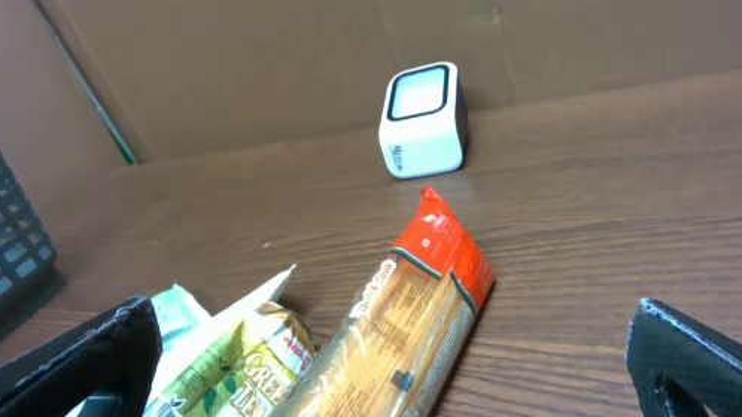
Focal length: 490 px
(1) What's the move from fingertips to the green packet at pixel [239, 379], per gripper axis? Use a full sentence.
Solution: The hand-frame displacement from the fingertips to the green packet at pixel [239, 379] is 10.0 cm to the left, 19.5 cm down and 14.8 cm forward.
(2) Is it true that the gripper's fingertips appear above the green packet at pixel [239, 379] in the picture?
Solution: Yes.
